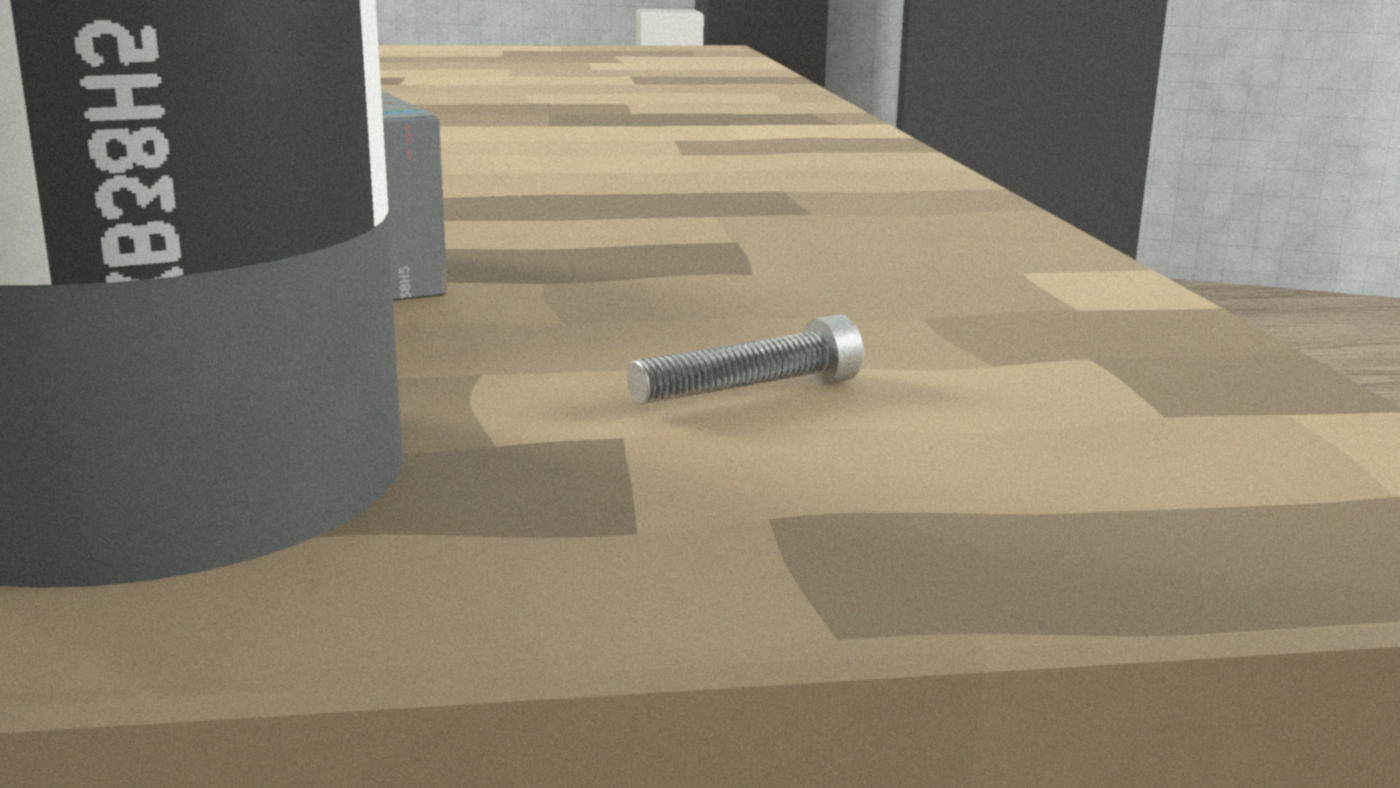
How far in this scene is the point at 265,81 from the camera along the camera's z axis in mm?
170

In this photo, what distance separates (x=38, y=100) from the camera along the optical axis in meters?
0.157

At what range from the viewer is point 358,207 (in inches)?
7.48

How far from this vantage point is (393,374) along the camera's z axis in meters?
0.210

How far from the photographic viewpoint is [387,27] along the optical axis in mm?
3602

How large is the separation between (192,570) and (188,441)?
0.71 inches

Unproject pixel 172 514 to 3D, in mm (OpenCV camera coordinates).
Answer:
(-68, 16, 178)

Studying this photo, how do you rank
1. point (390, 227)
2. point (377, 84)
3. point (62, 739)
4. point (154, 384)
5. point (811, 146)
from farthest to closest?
point (811, 146) → point (390, 227) → point (377, 84) → point (154, 384) → point (62, 739)

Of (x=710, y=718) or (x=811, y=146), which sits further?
(x=811, y=146)

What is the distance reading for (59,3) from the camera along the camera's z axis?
155mm

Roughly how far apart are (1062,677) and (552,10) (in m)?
3.459

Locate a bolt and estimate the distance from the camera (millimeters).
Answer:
(752, 362), 245 millimeters

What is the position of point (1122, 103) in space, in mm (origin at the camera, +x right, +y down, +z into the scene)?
(754, -518, 2459)

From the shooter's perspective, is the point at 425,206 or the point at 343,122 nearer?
the point at 343,122

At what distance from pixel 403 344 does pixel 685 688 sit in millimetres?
138

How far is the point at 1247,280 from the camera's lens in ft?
10.359

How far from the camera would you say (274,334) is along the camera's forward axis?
0.179m

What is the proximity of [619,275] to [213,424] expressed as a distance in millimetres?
164
